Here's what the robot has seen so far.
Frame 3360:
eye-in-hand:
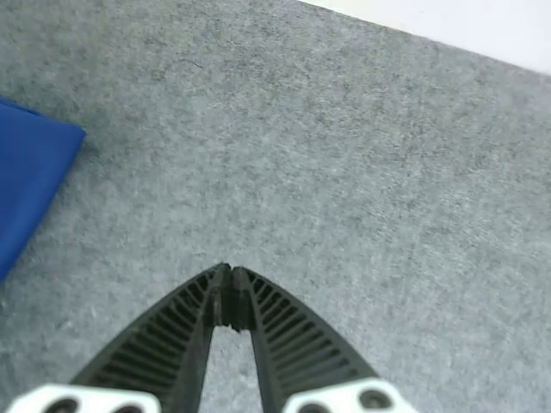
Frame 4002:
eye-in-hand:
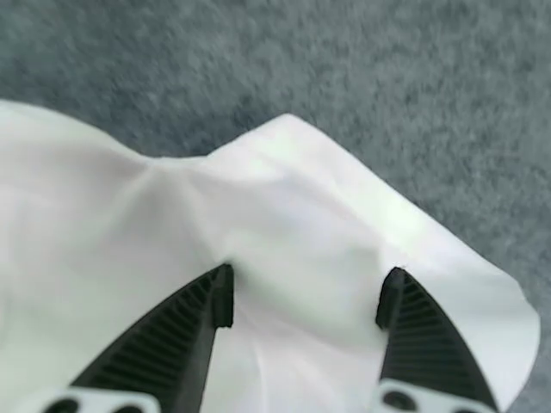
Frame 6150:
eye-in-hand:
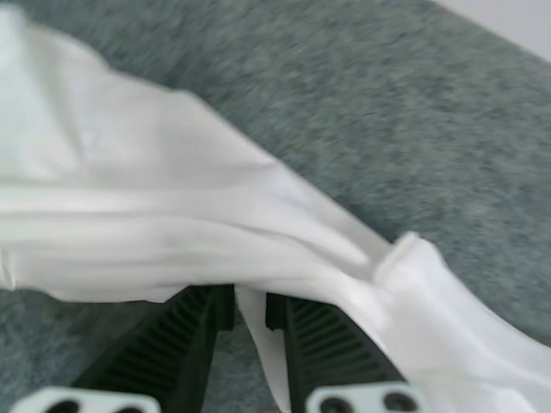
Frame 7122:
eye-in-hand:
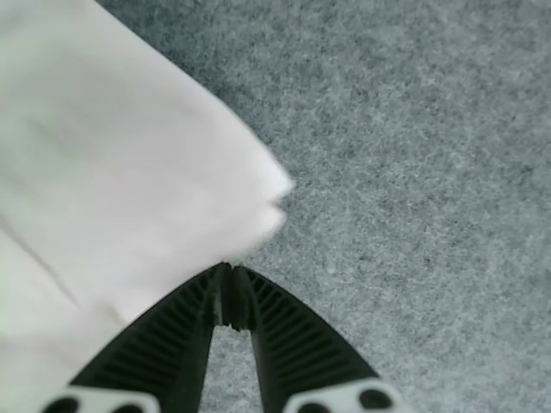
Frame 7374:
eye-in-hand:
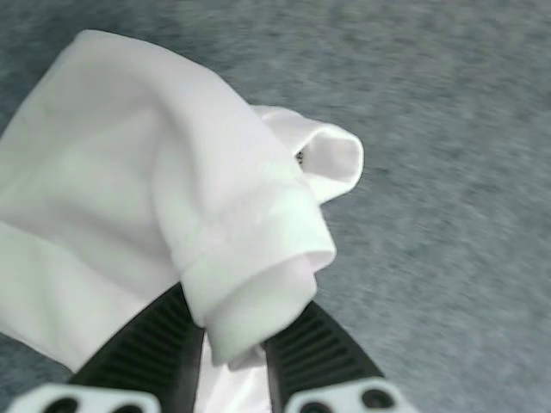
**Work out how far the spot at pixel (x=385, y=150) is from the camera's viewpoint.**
22 cm.

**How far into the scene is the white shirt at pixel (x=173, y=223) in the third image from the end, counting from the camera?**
14 cm.

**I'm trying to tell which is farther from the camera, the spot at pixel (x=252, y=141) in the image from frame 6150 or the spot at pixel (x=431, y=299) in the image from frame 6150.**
The spot at pixel (x=252, y=141) in the image from frame 6150.

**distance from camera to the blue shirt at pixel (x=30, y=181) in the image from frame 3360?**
25 cm.

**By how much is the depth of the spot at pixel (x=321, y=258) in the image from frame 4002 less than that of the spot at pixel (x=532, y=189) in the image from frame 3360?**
17 cm.

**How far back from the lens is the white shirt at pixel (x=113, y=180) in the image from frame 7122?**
14 cm.

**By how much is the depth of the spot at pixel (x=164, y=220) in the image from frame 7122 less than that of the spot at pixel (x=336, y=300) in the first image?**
13 cm.

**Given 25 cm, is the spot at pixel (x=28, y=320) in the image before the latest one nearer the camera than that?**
Yes.

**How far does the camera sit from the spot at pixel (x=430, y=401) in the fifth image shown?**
22 cm.

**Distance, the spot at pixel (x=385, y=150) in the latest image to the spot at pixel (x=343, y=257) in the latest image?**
6 cm.

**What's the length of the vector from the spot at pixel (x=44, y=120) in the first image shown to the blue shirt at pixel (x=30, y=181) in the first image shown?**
4 cm.

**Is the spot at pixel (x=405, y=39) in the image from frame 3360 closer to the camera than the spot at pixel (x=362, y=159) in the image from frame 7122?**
No.

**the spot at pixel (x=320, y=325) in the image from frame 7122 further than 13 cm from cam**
No.

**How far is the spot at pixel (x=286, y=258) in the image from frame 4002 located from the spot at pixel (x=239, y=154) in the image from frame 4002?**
4 cm.

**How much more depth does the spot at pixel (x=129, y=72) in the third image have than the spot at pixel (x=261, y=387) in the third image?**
6 cm.

